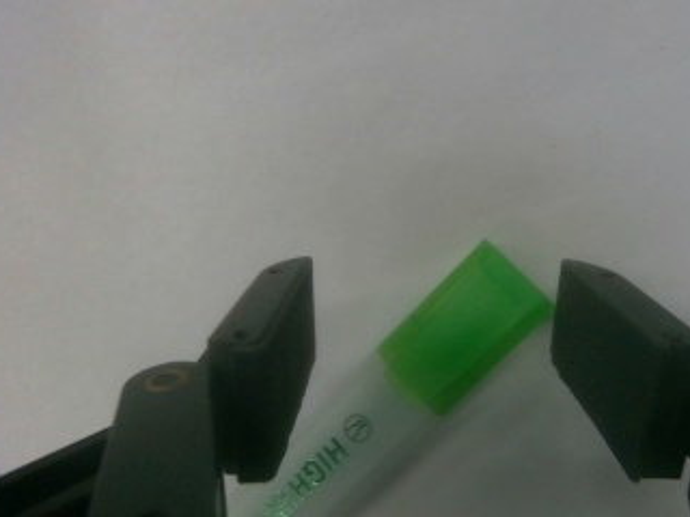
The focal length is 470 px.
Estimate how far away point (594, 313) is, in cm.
8.4
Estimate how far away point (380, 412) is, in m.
0.137
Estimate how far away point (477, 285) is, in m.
0.126
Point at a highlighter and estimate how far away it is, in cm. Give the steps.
Location: (486, 306)
Opposite edges: (356, 372), (423, 440)
Size in pixels = sqrt((423 - 356)**2 + (440 - 372)**2) = 95 px
Physical size ~ 2.7 cm
Depth = focal length * physical size / size in pixels = 470 * 2.7 / 95 = 13.4 cm
